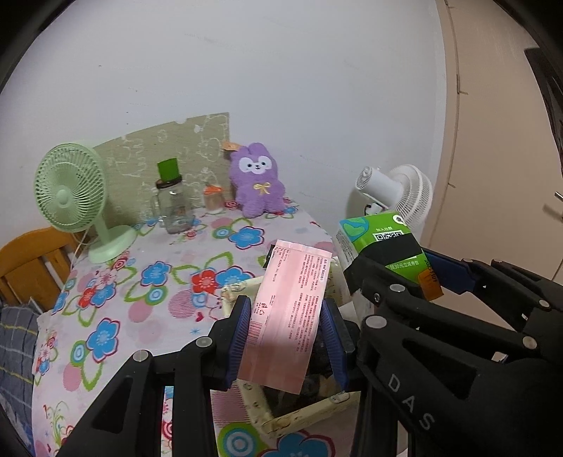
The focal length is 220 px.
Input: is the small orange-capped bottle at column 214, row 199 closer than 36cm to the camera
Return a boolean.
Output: False
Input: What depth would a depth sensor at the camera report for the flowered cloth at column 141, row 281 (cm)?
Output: 36.8cm
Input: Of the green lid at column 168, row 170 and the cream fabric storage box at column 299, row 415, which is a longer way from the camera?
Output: The green lid
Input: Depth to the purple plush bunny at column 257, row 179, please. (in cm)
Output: 54.4cm
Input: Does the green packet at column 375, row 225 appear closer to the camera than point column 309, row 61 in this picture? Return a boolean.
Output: True
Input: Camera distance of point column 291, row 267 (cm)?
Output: 13.2cm
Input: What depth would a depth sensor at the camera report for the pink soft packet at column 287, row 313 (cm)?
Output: 11.4cm
